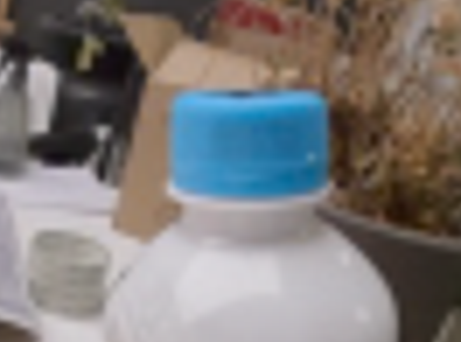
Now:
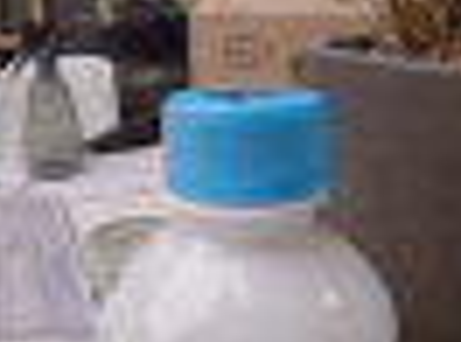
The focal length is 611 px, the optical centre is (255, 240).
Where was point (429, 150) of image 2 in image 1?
hidden
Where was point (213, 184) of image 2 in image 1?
moved
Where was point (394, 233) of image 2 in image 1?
hidden
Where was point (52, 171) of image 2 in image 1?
out of view
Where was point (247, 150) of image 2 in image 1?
moved
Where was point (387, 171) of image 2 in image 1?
hidden
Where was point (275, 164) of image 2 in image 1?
moved
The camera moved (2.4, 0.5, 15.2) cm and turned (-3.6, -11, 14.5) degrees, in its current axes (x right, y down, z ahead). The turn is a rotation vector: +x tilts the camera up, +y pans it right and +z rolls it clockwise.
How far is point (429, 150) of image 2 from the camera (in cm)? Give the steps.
In image 1: hidden, so can't triangulate
Estimated depth ≈ 26.4 cm
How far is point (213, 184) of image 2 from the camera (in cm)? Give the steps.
In image 1: it moved, so can't triangulate
Estimated depth ≈ 9.2 cm
